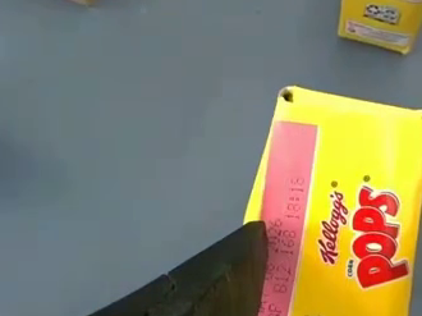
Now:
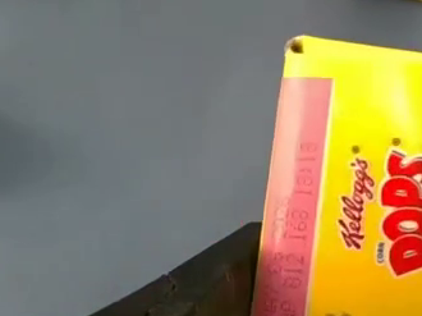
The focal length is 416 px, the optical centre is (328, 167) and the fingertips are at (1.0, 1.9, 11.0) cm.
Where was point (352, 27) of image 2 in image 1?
[337, 72]
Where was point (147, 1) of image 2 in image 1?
[147, 32]
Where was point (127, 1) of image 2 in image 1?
[127, 30]
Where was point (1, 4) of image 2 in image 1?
[3, 22]
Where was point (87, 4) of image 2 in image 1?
[88, 29]
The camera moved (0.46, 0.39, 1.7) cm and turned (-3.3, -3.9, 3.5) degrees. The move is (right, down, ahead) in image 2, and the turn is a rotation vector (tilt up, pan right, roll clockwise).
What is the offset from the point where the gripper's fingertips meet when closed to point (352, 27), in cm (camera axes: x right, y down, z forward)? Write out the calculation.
In image 1: (337, 72)
Lens distortion: small
Corrected for the turn = (337, 72) rotated by (3.3, 3.9, -3.5) degrees = (359, 45)
Parallax in y = 45 - 27 = 18 px
Pixels from centre = 45 - 167 = -122 px
Depth = (focal length × move down - pixels from centre × move ahead) / parallax = (416 × 0.39 - (-122) × 1.7) / 18 = (162.24 - (-207.4)) / 18 = 369.64 / 18 = 20.5 cm
Right of the camera = (x - centre x) × depth / focal length = (352 - 328) × 20.5 / 416 = 1.2 cm
Down from the camera = (y - centre y) × depth / focal length = (27 - 167) × 20.5 / 416 = -6.9 cm
From the fingertips = (right, down, depth) - fingertips = (1.2, -6.9, 20.5) - (1.0, 1.9, 11.0) = (0.2, -8.8, 9.5) cm
Would closing now pinch that exact spot? no
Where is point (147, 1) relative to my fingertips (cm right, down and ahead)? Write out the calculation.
In image 1: (147, 32)
Lens distortion: small
Corrected for the turn = (147, 32) rotated by (3.3, 3.9, -3.5) degrees = (168, 20)
Parallax in x = 168 - 147 = 21 px
Pixels from centre = 168 - 328 = -160 px
Depth = (focal length × move right - pixels from centre × move ahead) / parallax = (416 × 0.46 - (-160) × 1.7) / 21 = (191.36 - (-272)) / 21 = 463.36 / 21 = 22.1 cm
Right of the camera ≈ -9.7 cm
Down from the camera ≈ -8.9 cm
From the fingertips = (right, down, depth) - fingertips = (-9.7, -8.9, 22.1) - (1.0, 1.9, 11.0) = (-10.7, -10.8, 11.1) cm
Would closing now pinch that exact spot? no
